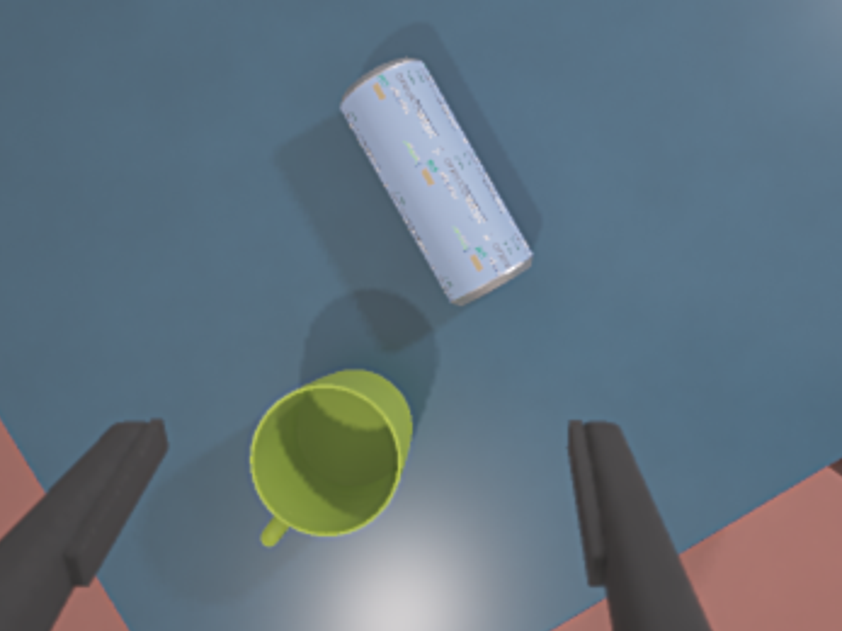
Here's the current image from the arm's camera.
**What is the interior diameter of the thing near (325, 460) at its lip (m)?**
0.075

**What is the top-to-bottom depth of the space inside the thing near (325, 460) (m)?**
0.066

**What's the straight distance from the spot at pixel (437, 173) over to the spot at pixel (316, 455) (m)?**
0.187

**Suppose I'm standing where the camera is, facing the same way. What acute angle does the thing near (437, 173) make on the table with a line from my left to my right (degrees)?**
60

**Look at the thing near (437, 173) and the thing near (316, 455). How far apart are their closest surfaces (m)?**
0.061

